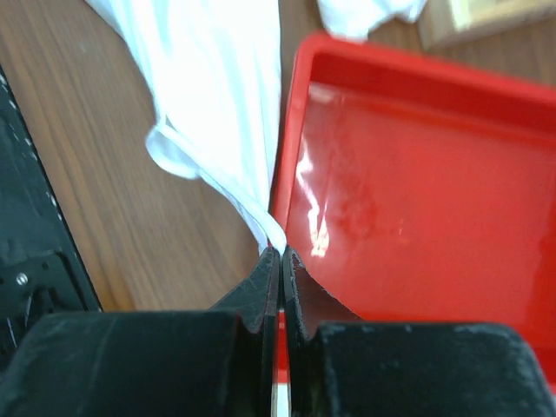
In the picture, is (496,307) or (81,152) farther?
(496,307)

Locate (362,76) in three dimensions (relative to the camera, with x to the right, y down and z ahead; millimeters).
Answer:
(69, -123, 304)

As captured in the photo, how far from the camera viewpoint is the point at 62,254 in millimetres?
321

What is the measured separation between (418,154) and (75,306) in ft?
1.243

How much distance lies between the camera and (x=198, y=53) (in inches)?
11.69

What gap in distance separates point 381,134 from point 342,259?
5.45 inches

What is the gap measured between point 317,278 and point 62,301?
0.818ft

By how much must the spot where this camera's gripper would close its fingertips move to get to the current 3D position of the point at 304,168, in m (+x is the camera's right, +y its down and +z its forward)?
(0.021, -0.064, 0.199)

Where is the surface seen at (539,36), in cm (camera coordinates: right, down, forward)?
(28.8, -20.0, 38.3)

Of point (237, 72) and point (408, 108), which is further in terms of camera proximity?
point (408, 108)

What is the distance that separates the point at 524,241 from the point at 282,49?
1.165 feet

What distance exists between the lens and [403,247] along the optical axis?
1.236 feet

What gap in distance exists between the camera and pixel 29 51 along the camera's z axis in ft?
0.988

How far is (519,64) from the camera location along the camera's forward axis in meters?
0.382

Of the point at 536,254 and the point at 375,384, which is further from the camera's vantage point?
the point at 536,254

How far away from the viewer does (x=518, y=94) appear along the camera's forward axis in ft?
0.988

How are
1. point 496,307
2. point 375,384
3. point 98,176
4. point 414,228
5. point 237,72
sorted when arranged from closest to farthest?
1. point 375,384
2. point 237,72
3. point 98,176
4. point 414,228
5. point 496,307

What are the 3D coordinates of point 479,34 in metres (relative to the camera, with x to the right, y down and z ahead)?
(0.205, -0.189, 0.355)

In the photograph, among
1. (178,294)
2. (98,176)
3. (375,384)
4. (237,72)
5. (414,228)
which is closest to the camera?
(375,384)

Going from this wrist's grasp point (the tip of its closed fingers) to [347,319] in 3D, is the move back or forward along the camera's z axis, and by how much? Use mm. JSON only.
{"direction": "back", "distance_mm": 116}

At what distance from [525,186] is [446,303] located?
0.165 meters

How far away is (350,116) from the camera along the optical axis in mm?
351

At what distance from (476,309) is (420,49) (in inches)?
11.95

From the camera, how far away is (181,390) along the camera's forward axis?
29 mm

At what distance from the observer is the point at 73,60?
1.010ft

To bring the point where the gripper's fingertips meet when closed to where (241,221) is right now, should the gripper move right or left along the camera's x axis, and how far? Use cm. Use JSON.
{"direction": "left", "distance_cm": 4.3}

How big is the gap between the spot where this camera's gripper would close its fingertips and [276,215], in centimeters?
12.7
